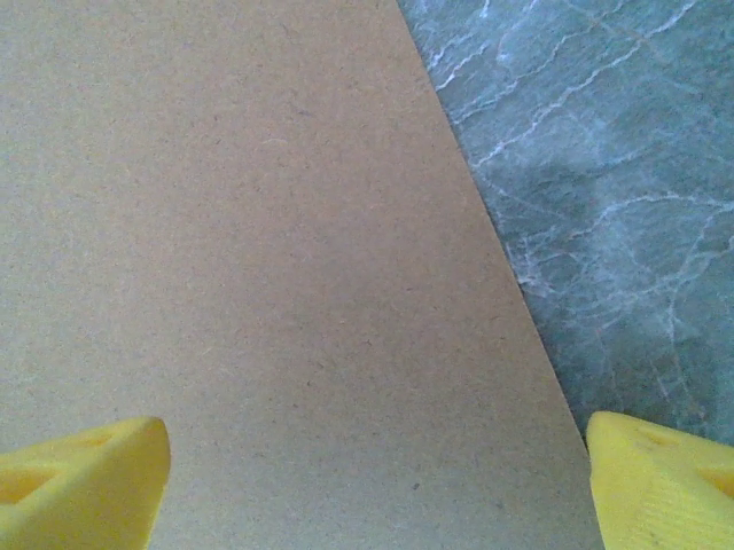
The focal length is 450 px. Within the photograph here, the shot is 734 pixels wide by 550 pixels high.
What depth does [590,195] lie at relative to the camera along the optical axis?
0.291 feet

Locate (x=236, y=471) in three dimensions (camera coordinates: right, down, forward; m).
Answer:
(-0.036, 0.054, 0.120)

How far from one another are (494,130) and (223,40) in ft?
0.226

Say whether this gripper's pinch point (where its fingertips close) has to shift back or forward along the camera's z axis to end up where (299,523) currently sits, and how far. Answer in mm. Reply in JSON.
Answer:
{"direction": "forward", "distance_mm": 23}

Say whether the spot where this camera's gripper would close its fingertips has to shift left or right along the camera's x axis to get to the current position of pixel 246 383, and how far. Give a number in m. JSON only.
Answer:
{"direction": "left", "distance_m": 0.033}

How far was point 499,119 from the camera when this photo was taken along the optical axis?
92mm

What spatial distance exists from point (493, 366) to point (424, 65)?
66 millimetres

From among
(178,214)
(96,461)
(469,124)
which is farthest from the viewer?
(178,214)

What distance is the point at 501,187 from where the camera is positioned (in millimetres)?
93

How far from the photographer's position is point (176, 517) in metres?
0.128

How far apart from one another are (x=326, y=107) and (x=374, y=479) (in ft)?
0.292

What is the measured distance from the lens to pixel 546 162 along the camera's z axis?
0.297ft

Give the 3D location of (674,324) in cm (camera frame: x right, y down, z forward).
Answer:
(5.9, 1.0, 8.7)

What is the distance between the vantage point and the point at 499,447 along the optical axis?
9.9 centimetres

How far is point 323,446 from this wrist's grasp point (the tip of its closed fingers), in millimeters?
23

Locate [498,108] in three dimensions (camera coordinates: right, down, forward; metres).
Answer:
(0.026, -0.034, 0.092)

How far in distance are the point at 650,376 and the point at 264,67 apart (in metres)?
0.108

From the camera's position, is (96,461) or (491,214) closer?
(96,461)

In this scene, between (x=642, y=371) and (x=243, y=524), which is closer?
(x=642, y=371)

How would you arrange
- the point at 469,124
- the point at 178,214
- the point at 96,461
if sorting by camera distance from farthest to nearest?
the point at 178,214 → the point at 469,124 → the point at 96,461

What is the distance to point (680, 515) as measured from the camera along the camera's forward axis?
0.216 feet

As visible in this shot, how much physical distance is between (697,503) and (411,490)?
60 mm

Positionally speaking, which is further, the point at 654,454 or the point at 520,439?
the point at 520,439

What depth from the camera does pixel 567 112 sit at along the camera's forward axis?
0.088m

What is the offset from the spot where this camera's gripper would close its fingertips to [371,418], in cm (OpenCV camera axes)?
(-0.1, 0.0, 1.4)

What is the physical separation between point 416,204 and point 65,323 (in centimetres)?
11.2

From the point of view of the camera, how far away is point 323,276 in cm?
10.6
